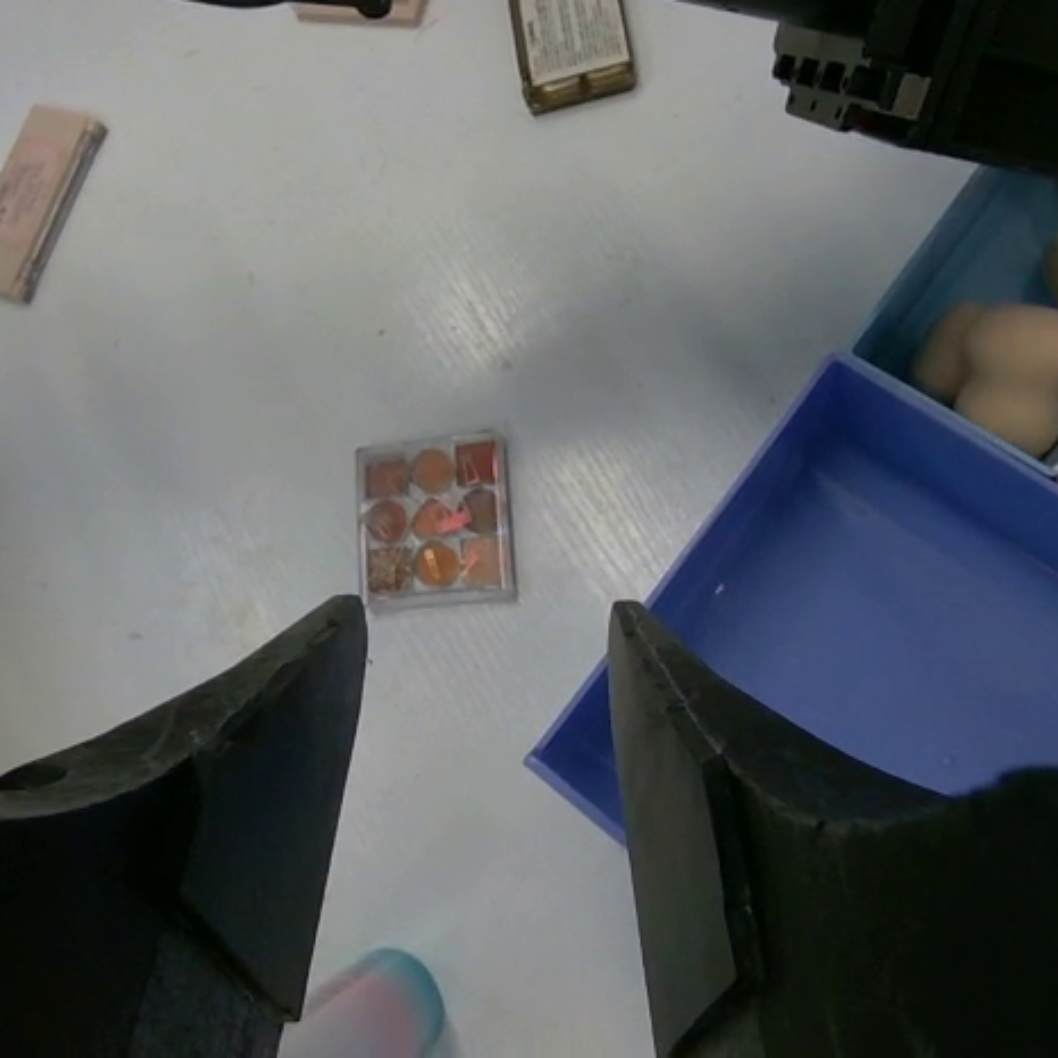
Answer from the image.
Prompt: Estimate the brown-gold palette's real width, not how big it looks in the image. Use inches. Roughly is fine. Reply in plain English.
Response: A gripper closing on the brown-gold palette needs an opening of about 3in.

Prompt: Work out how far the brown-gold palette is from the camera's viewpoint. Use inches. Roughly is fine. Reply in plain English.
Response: Relative to the camera, the brown-gold palette sits at a depth of 15in.

